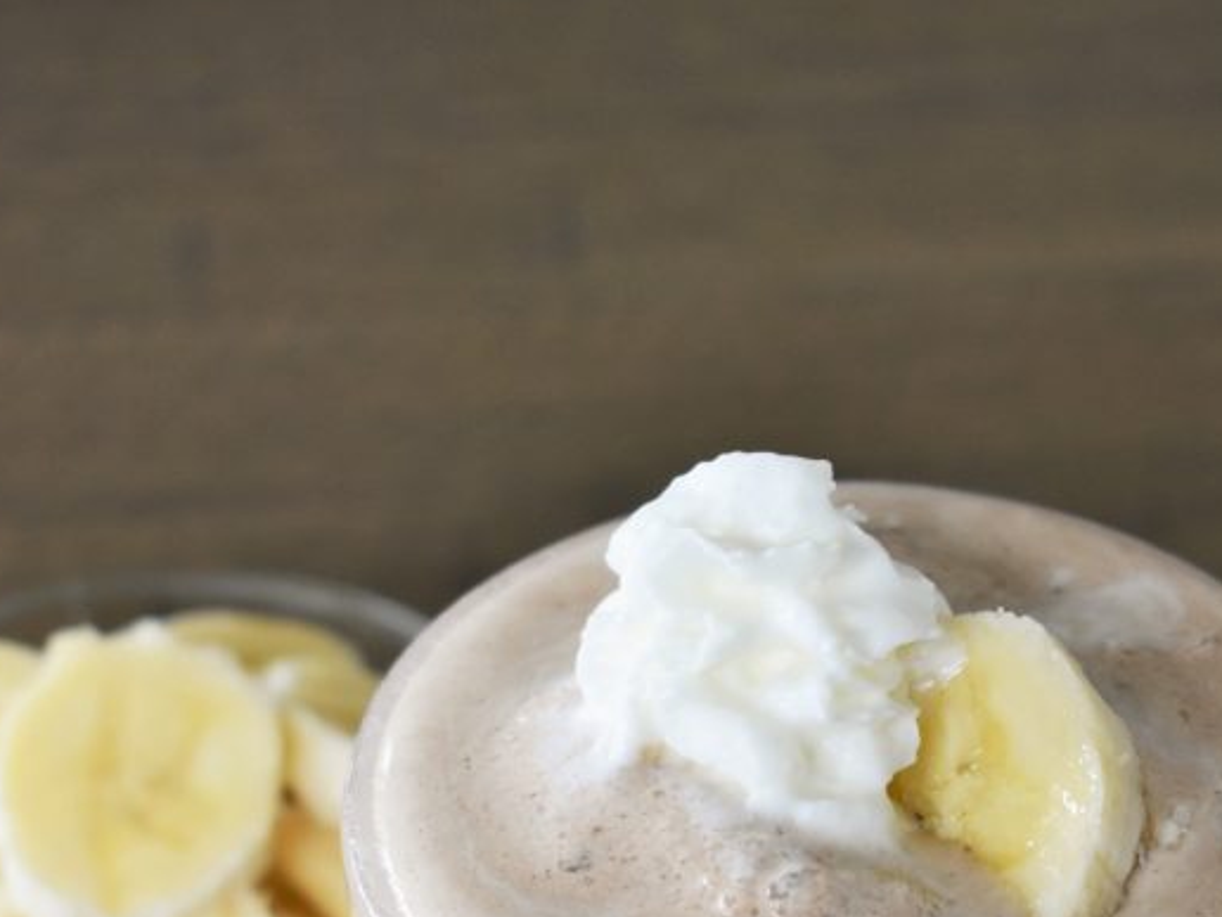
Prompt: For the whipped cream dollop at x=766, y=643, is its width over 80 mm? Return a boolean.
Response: False

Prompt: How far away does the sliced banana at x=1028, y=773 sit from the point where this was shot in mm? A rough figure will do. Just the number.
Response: 401

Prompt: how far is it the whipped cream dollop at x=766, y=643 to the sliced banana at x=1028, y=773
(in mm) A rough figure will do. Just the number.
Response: 25

